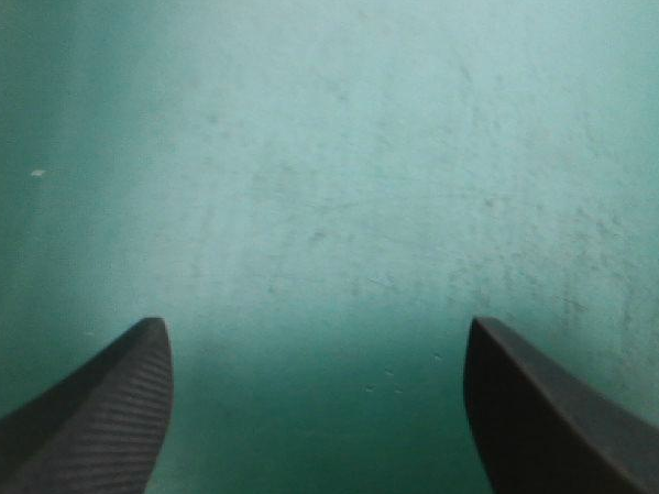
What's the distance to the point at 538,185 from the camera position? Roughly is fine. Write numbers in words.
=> thirty-two centimetres
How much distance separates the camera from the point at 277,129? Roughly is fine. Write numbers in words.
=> twenty-six centimetres
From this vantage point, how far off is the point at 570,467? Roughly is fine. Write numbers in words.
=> eight centimetres
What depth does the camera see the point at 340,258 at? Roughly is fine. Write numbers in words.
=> twenty-six centimetres
